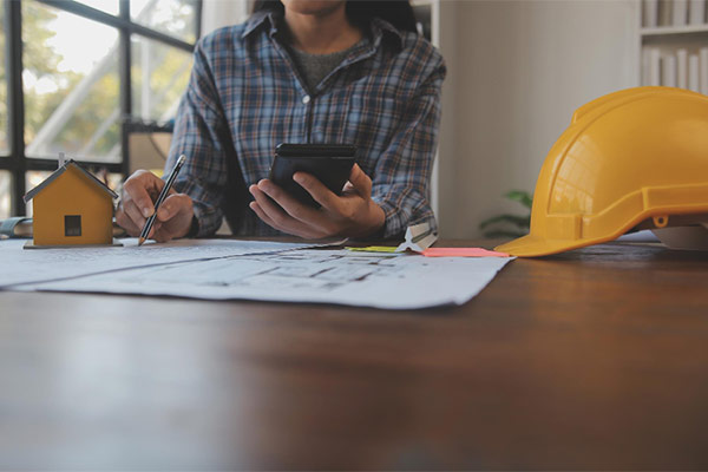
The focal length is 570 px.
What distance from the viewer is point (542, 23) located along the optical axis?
280 centimetres

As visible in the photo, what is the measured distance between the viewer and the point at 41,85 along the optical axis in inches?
96.3

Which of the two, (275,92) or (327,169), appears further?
(275,92)

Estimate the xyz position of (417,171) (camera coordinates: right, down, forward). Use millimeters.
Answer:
(137, -139, 1229)

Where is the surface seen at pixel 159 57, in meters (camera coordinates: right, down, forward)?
(-1.00, -0.92, 2.92)

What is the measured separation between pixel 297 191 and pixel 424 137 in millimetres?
602

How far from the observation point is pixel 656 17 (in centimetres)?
234

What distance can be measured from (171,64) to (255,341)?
10.0 feet

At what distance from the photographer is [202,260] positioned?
1.76 feet

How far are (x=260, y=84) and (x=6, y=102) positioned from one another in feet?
4.42

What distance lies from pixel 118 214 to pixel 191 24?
248cm

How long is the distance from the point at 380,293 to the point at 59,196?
0.59 m

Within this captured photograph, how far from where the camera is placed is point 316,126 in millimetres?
1271

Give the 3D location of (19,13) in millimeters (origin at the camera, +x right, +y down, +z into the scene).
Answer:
(-1220, -811, 2072)

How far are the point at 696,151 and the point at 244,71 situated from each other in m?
0.99

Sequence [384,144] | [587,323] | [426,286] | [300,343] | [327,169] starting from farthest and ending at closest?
[384,144], [327,169], [426,286], [587,323], [300,343]

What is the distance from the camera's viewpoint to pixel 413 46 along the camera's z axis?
1.35 meters

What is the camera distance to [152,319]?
28 centimetres

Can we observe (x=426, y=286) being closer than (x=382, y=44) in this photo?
Yes

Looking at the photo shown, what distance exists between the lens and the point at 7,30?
2057 millimetres

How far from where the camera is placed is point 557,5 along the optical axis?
109 inches

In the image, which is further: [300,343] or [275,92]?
[275,92]

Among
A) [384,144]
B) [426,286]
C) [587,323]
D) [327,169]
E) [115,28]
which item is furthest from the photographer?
[115,28]
